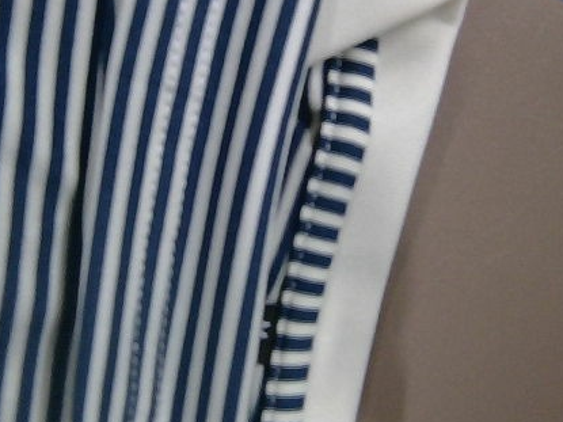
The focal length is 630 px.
The difference in camera distance, the point at (395, 395) minus the point at (101, 296), is 43 mm.
The point at (319, 415) is at a depth of 156 mm.
The point at (225, 405) has a depth from the camera of 143 mm.
Between the point at (101, 296) and the point at (428, 402), the distance is 97 mm.
The depth of the point at (474, 37) is 167 mm.
From the lens, the point at (428, 402) is about 176 mm away.
The camera's distance to the point at (299, 209) comes out to 148 mm.
